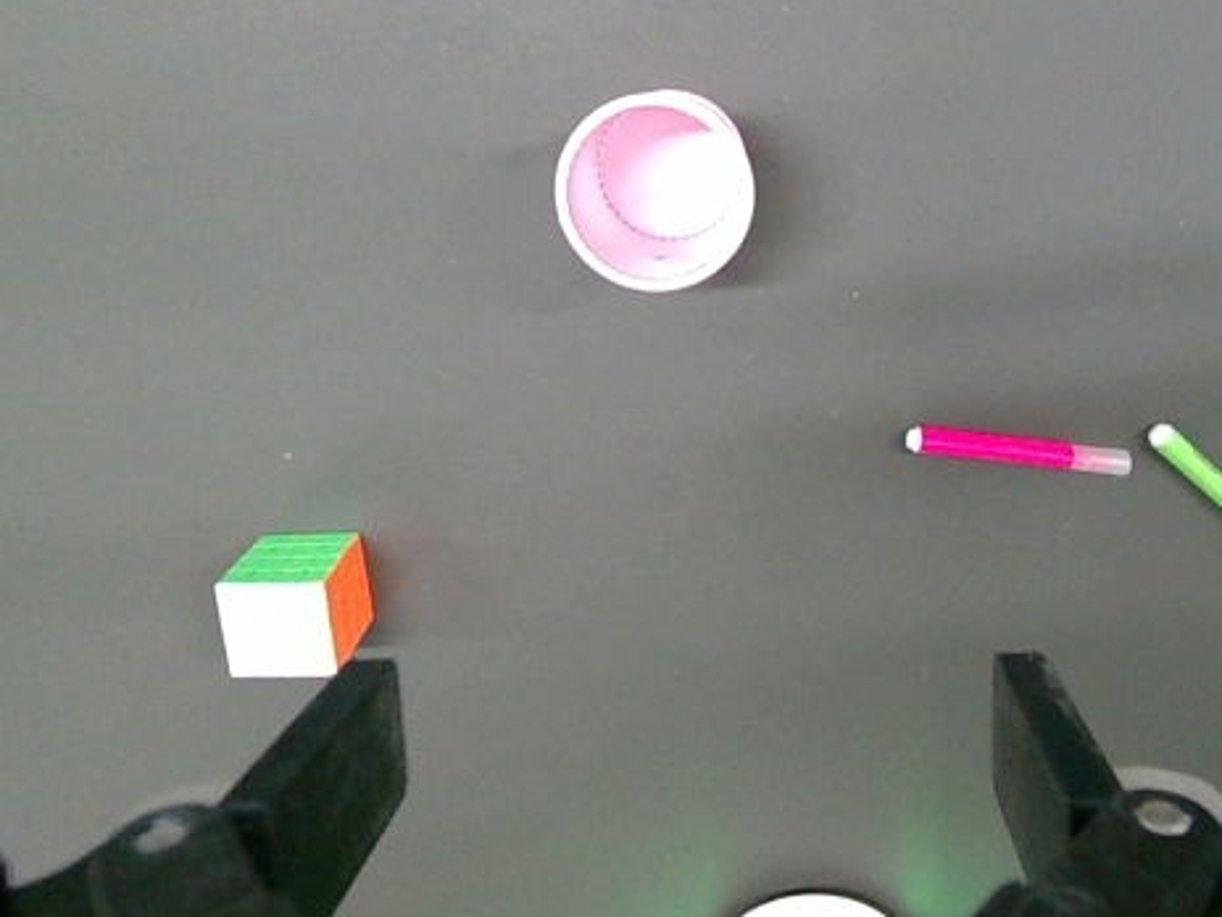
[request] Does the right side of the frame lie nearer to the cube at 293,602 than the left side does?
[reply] No.
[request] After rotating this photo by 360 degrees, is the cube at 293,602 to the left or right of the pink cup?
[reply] Left.
